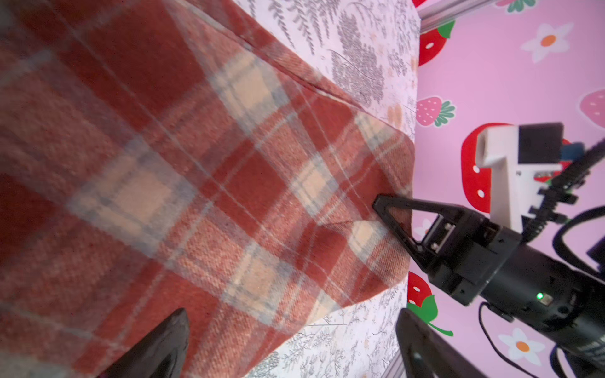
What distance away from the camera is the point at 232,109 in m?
0.14

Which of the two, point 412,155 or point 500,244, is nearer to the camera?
point 500,244

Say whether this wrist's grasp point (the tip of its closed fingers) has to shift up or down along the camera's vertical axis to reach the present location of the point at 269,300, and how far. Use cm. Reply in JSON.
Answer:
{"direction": "down", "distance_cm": 2.4}

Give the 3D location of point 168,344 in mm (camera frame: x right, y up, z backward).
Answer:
(-46, -50, -77)

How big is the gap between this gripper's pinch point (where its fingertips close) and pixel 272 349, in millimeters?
100

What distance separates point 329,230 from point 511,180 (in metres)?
0.14

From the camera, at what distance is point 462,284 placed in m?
0.17

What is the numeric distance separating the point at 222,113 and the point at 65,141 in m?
0.07

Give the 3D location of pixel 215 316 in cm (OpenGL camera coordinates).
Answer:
(-5.1, -7.2, -13.8)

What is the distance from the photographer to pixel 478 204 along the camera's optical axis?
0.46 metres

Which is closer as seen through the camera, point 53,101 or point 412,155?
point 53,101

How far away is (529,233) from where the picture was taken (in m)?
0.17

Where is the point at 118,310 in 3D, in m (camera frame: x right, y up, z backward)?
(-0.088, -0.052, -0.106)

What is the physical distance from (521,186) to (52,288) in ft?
0.93

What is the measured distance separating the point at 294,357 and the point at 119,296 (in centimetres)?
18.4

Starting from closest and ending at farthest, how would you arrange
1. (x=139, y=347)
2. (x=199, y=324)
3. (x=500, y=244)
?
(x=139, y=347) < (x=199, y=324) < (x=500, y=244)

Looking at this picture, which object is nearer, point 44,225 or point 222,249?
point 44,225

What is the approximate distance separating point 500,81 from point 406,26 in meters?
0.22

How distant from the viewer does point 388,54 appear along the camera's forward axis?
1.161 ft

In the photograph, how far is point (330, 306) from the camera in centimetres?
20.7

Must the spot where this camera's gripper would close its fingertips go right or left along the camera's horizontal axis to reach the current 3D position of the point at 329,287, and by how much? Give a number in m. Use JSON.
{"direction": "right", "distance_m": 0.034}

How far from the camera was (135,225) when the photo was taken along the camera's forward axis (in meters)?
0.11

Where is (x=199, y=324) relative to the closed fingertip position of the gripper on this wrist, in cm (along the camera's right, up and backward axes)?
(-5.8, -2.3, -3.8)

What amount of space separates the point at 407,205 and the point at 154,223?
0.21 m

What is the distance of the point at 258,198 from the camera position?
16.0cm

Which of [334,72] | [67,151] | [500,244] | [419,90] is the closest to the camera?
[67,151]

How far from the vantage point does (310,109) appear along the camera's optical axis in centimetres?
18.3
